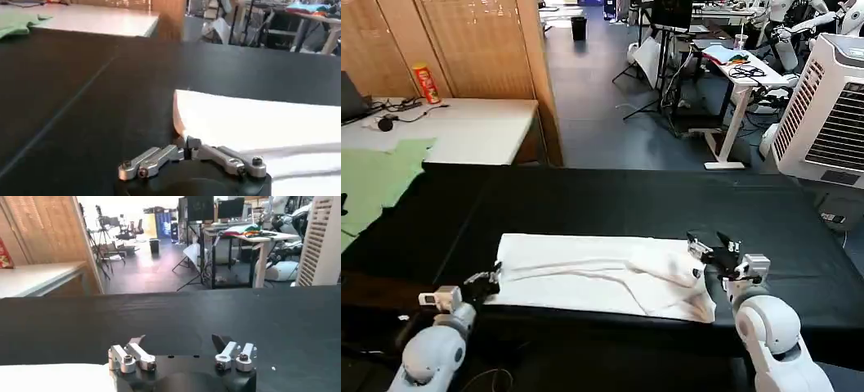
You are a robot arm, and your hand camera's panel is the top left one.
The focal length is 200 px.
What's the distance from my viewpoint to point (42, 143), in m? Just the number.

0.218

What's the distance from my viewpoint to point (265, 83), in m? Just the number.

0.374

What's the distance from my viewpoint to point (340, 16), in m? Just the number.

1.495

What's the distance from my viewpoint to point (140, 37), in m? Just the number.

0.562

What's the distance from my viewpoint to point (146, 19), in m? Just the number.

0.814

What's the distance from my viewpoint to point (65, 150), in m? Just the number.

0.210

